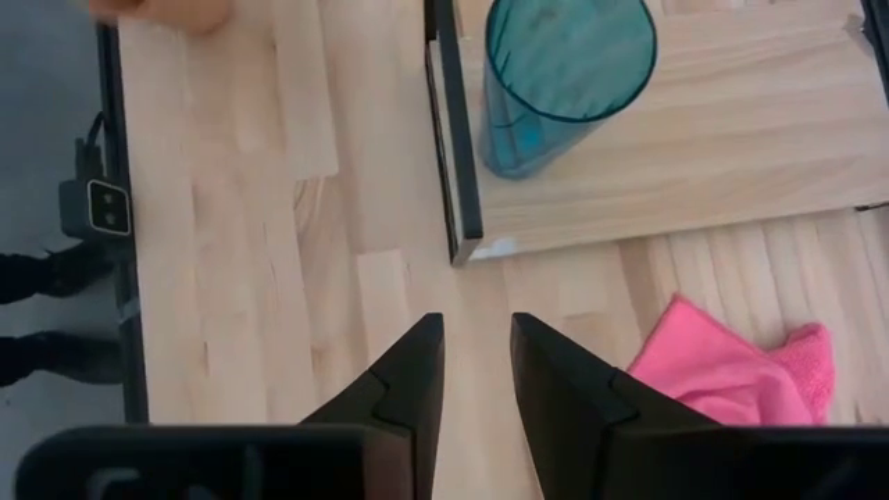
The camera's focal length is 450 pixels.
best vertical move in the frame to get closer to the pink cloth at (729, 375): down
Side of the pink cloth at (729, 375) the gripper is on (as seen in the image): left
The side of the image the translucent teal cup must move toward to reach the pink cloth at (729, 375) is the right.
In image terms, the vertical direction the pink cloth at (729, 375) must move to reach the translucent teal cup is up.
